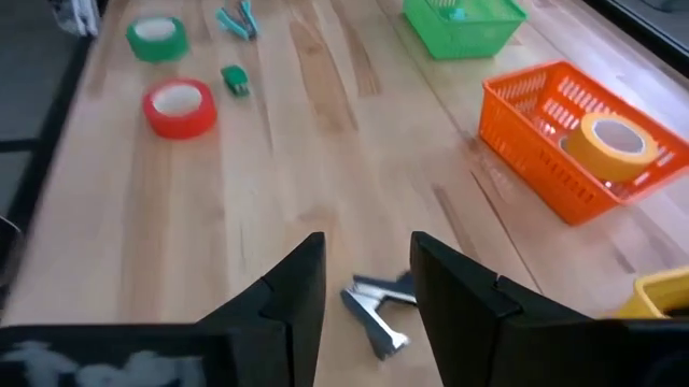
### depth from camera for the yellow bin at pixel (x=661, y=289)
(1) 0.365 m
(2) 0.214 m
2

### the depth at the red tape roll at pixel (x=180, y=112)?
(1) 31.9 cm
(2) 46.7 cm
1

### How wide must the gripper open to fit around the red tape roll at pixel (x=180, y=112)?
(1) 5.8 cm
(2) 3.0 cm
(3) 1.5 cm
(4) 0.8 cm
1

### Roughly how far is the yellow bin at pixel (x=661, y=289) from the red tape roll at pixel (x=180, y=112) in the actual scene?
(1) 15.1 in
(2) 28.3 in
1

